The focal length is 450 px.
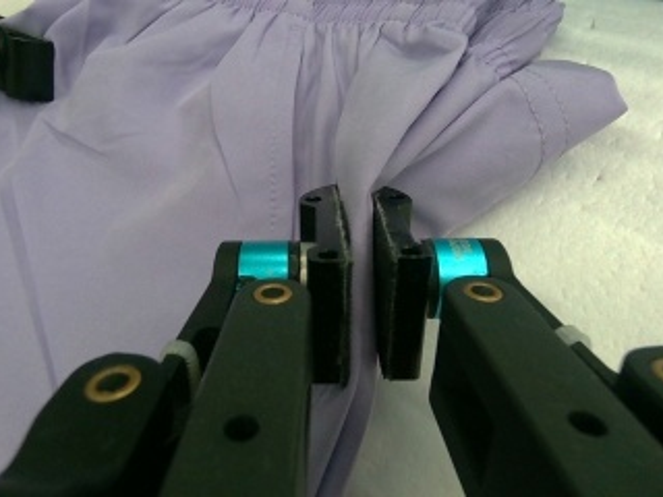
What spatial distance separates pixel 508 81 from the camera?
0.355 feet

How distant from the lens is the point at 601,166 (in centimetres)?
12.0

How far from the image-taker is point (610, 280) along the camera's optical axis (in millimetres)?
106

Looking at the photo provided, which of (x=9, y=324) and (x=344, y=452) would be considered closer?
(x=344, y=452)

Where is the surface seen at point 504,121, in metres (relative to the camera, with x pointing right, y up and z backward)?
(0.040, 0.030, -0.106)

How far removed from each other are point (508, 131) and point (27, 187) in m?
0.15

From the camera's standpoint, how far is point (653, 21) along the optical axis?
0.14m

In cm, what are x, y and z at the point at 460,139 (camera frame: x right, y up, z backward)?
(3.0, 2.5, -10.6)

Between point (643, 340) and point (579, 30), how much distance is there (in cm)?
10.1

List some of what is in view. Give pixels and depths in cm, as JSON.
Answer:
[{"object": "fabric", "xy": [135, 156], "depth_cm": 13.8}]

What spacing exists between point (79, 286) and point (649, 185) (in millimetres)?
154

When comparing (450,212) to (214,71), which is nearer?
(450,212)

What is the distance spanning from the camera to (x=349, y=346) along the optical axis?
0.09 metres

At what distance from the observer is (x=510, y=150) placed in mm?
106

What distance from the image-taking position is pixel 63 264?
0.13 metres

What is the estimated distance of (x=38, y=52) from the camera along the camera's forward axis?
15.5 cm

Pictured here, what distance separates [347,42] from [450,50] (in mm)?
36
